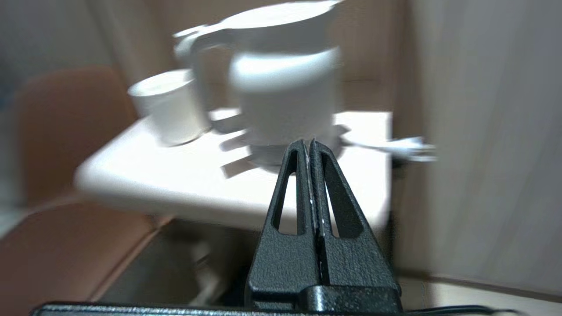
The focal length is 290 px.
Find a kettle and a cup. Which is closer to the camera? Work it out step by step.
Kettle: at (281, 74), depth ≈ 30.1 cm
Cup: at (169, 108), depth ≈ 44.6 cm
Compare the depths: 30.1 < 44.6
Answer: kettle
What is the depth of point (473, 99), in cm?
45.4
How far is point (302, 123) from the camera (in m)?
0.341
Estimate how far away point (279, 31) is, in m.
0.280
